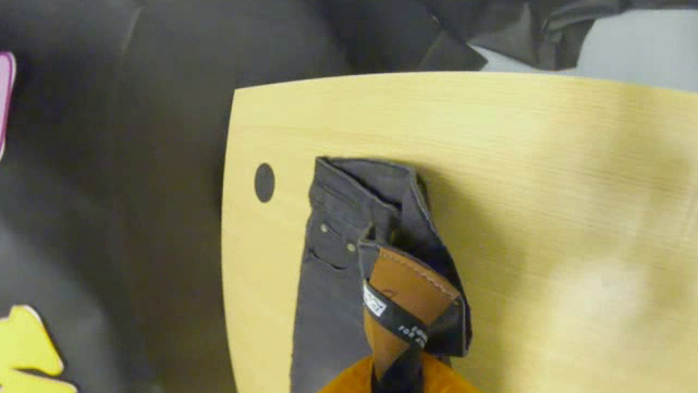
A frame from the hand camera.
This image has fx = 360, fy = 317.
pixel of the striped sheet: not in view
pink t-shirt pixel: not in view
distance the point at [528, 248] to the point at [259, 171] (cm): 33.8
